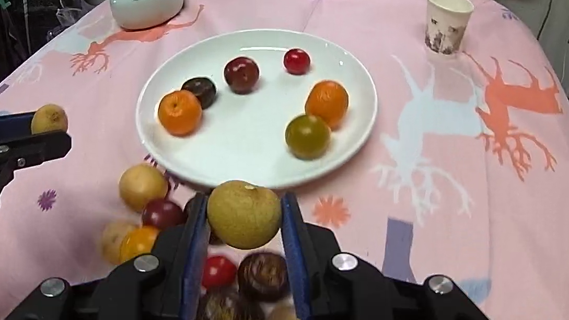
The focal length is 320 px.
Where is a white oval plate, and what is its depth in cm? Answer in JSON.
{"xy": [237, 141], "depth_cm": 32.4}
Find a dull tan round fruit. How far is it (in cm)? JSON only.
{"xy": [243, 212], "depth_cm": 10.7}
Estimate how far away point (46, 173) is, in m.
0.322
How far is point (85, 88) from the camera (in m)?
0.428
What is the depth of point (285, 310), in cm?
18.9
